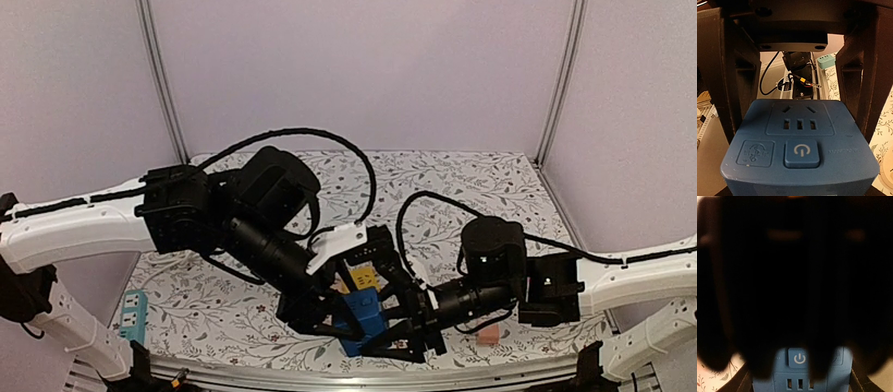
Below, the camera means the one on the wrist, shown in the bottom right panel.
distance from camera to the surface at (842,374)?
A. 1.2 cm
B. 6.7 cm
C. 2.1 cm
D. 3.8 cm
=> B
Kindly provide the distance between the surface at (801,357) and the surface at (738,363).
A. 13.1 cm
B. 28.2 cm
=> B
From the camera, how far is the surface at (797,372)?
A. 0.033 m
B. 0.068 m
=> B
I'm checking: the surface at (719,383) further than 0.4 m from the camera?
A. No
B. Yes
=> A
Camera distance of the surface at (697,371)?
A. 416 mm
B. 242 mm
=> B
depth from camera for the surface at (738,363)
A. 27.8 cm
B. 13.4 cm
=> A
